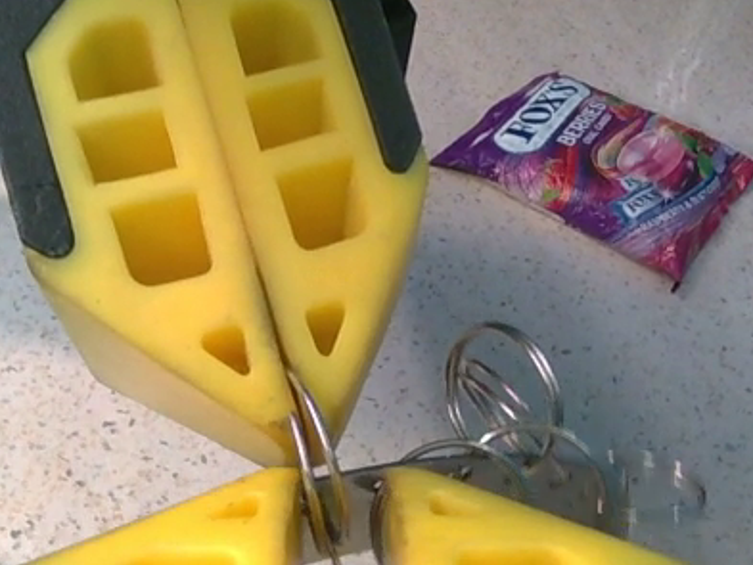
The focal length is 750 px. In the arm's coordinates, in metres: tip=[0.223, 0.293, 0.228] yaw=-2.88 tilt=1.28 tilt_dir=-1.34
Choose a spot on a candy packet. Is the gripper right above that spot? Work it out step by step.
Candy packet: pixel (625, 173)
Where the gripper would land: (343, 506)
Error right in the picture ~ 0.187 m
Error up in the picture ~ 0.302 m
Picture right, in the arm's axes = (cos(yaw), sin(yaw)) = (cos(-2.88), sin(-2.88)) = (-0.966, -0.259)
Picture up, in the arm's axes = (-sin(yaw), cos(yaw)) = (0.259, -0.966)
Move = error right * picture right + error up * picture up = 0.187 * (-0.966, -0.259) + 0.302 * (0.259, -0.966) = (-0.102, -0.340) m
Goal = tip + move = (0.223, 0.293) + (-0.102, -0.340) = (0.121, -0.047) m
Distance to move = sqrt((-0.102)**2 + (-0.340)**2) = 0.355 m
Lined up (within 0.02 m)? 0.355 >= 0.02, so no
